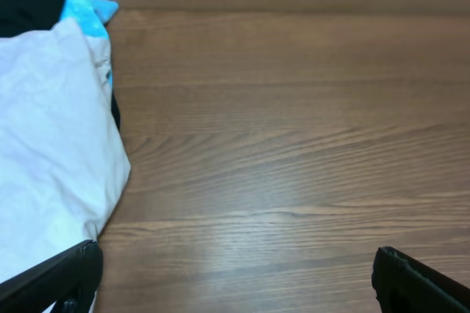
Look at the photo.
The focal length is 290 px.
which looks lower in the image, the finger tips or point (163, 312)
In the image, point (163, 312) appears lower than the finger tips.
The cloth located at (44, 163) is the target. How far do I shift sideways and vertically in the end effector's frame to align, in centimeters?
It's 22.0 cm to the left and 7.6 cm down.
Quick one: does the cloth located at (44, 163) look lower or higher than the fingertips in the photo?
In the photo, the cloth located at (44, 163) appears higher than the fingertips.
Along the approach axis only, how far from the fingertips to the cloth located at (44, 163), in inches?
The cloth located at (44, 163): 8.3 in.
